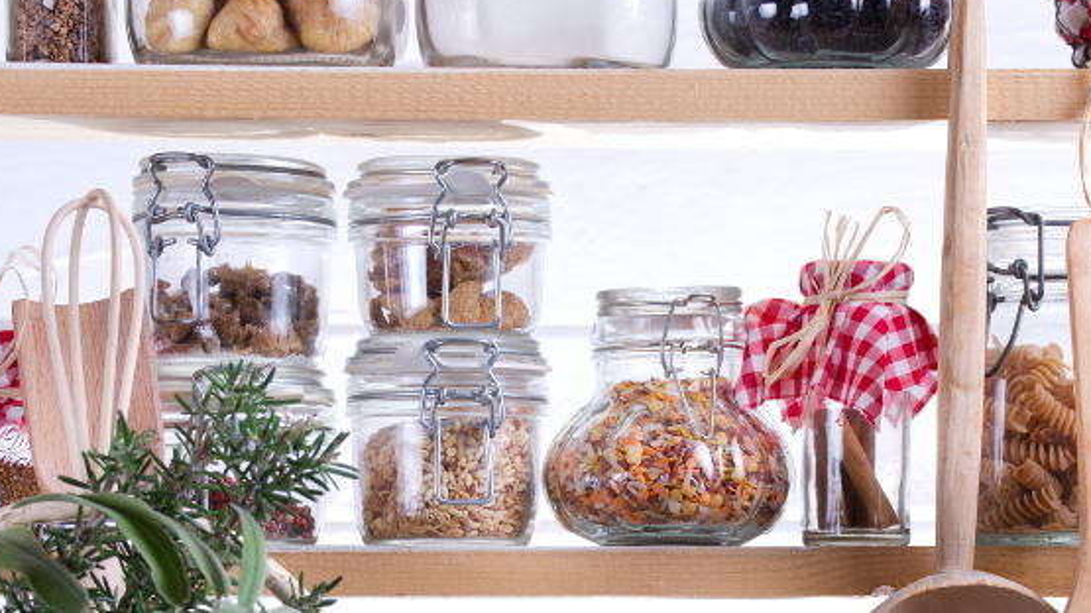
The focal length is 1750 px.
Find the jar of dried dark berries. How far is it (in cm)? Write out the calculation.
Location: (236, 258)
Endpoints: (211, 154), (262, 364)
Apparent size = √((262 - 211)² + (364 - 154)²) = 216 px
True size ≈ 10.3 cm
Distance from the camera = focal length · true size / apparent size = 1750 · 10.3 / 216 = 83.4 cm
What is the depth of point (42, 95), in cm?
74.4
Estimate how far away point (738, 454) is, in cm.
79.4
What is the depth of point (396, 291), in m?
0.84
